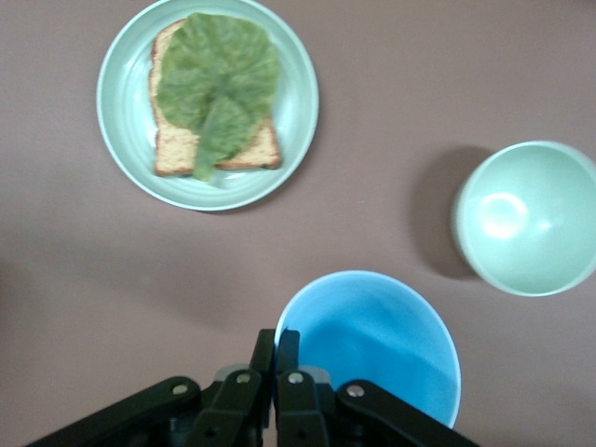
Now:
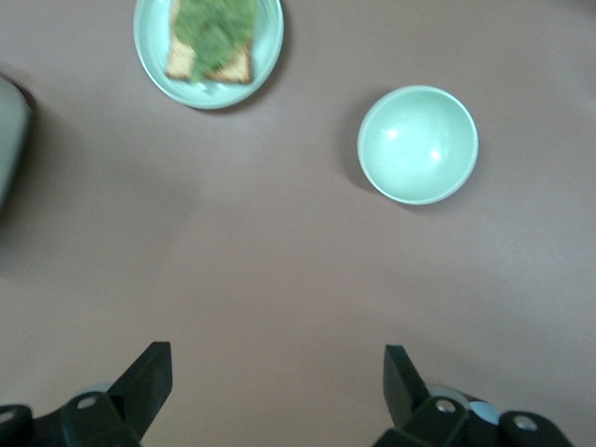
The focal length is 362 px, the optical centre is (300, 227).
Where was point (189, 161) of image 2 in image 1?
[205, 285]
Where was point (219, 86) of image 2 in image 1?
[235, 176]
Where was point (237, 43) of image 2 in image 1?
[257, 116]
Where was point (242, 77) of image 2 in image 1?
[270, 161]
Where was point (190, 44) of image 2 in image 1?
[188, 126]
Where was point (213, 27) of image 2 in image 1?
[221, 99]
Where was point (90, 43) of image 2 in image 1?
[28, 142]
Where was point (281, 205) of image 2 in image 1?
hidden
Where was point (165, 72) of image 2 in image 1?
[152, 168]
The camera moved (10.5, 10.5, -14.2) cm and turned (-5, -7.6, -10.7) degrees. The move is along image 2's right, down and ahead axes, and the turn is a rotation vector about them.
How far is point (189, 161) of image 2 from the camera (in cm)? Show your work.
Same point in image 1: (205, 285)
Lens distortion: small
Corrected for the turn = (205, 285) rotated by (5, 7.6, 10.7) degrees = (249, 238)
Disparity in y = 238 - 161 = 77 px
Pixels from centre = 238 - 227 = 11 px
Depth = (focal length · move down - pixels from centre · move ahead) / disparity = (362 · 10.5 - 11 · (-14.2)) / 77 = (3801 - (-156.2)) / 77 = 3957.2 / 77 = 51.4 cm
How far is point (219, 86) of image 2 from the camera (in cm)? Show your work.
Same point in image 1: (235, 176)
Lens distortion: small
Corrected for the turn = (235, 176) rotated by (5, 7.6, 10.7) degrees = (296, 137)
Disparity in x = 296 - 219 = 77 px
Pixels from centre = 296 - 300 = -4 px
Depth = (focal length · move right - pixels from centre · move ahead) / disparity = (362 · 10.5 - (-4) · (-14.2)) / 77 = (3801 - 56.8) / 77 = 3744.2 / 77 = 48.6 cm
